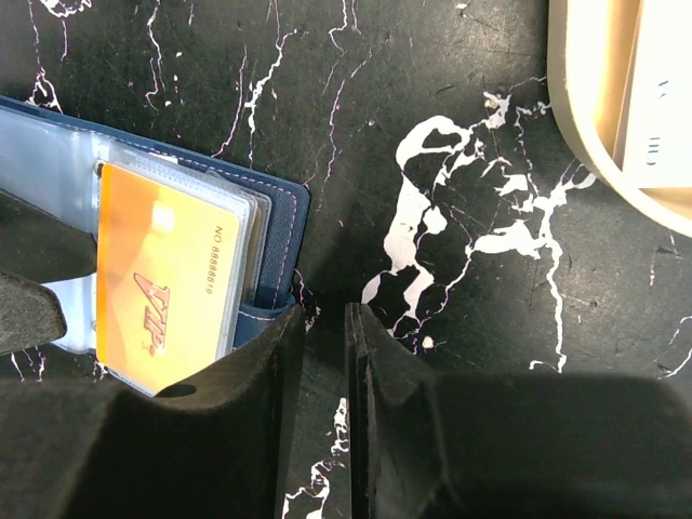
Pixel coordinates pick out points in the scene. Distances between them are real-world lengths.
* **the spot at (71, 287)–the spot at (131, 160) distance:** 0.07 metres
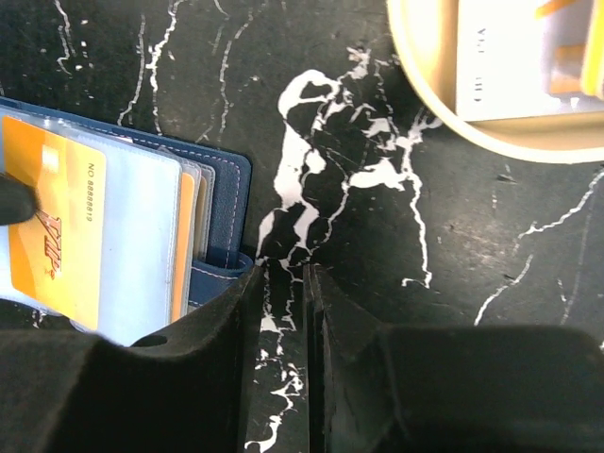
* **the spot at (332, 260)–the spot at (91, 276) distance:** 0.10 metres
